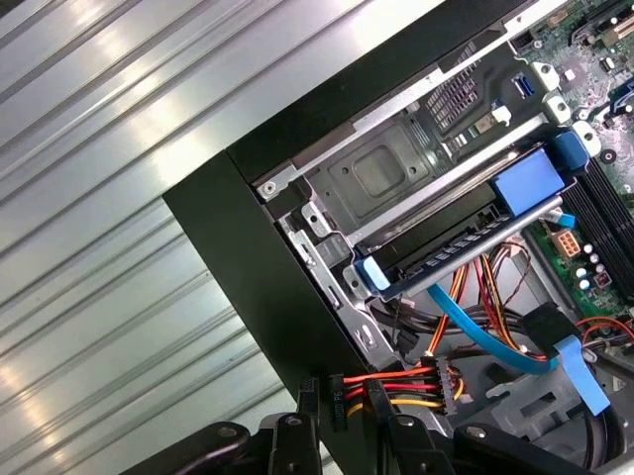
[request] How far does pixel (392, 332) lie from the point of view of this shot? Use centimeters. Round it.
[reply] about 28 cm
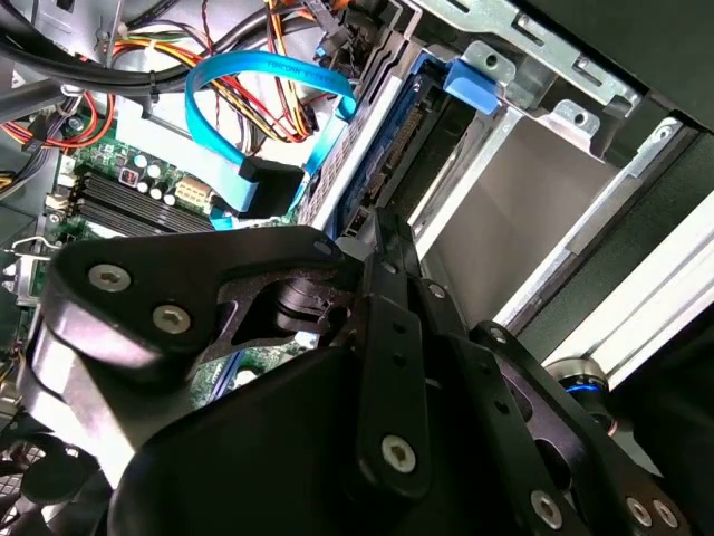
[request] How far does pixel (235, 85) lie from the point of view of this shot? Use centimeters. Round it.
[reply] about 22 cm
